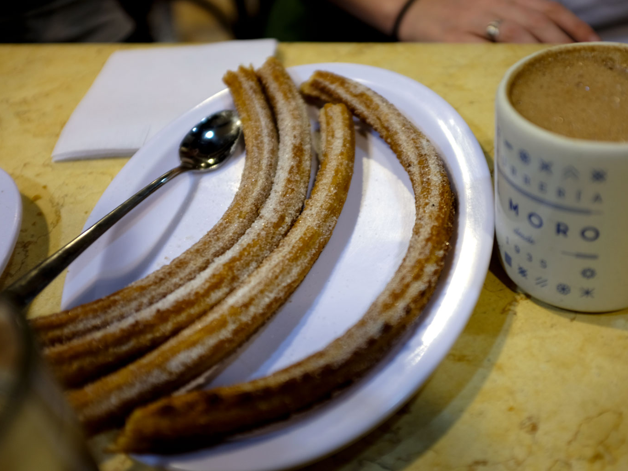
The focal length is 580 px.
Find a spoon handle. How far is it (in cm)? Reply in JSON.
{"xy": [79, 244], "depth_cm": 24.9}
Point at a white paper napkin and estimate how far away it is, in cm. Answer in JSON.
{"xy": [148, 94], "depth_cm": 36.2}
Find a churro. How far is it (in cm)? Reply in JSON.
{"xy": [358, 338], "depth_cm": 21.0}
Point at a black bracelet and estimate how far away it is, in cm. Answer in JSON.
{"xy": [404, 10], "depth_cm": 41.9}
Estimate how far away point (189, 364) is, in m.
0.214
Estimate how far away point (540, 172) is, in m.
0.191
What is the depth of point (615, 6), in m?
0.386
